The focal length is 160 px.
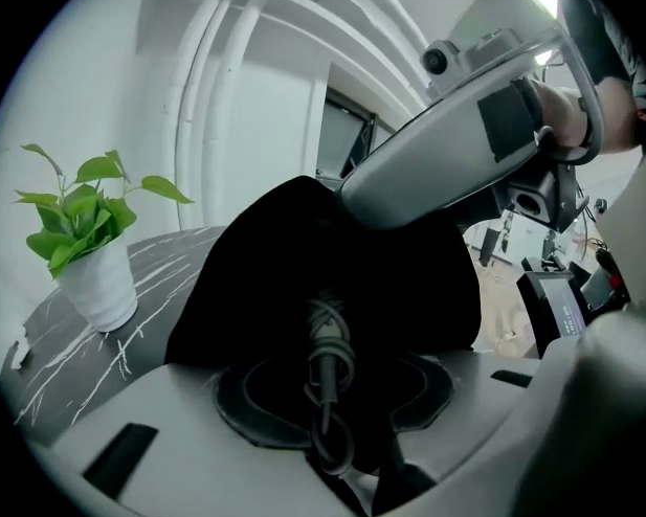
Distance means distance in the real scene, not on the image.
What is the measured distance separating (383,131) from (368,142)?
36.7 cm

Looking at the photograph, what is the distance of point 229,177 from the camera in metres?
0.67

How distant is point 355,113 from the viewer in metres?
1.24

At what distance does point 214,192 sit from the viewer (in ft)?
1.78

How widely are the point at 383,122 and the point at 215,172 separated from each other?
201.1 cm

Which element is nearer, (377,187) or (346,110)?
(377,187)

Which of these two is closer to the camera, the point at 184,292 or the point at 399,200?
the point at 399,200

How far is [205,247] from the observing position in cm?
31.6

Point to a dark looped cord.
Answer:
(327, 333)

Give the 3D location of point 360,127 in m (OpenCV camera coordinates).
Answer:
(0.406, -1.470, 1.429)

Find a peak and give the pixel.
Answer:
[308, 198]

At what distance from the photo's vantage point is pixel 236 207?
2.448 ft

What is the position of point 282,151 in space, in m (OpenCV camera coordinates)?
(-0.244, -0.624, 0.805)

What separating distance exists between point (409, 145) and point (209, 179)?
0.73 meters

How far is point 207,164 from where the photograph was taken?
485 millimetres

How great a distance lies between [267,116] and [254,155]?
234 mm

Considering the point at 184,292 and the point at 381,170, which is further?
the point at 184,292

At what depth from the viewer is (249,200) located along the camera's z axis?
79.4 centimetres

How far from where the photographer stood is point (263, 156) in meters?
0.75
